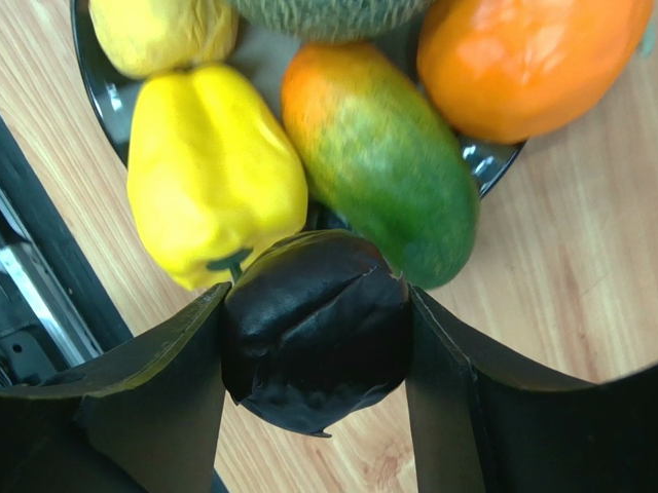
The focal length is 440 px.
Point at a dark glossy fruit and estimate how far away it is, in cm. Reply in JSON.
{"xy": [315, 348], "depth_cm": 11.8}
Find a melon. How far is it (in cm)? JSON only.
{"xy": [327, 21], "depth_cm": 14.2}
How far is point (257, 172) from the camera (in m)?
0.169
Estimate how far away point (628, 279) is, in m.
0.254
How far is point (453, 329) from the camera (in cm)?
10.3
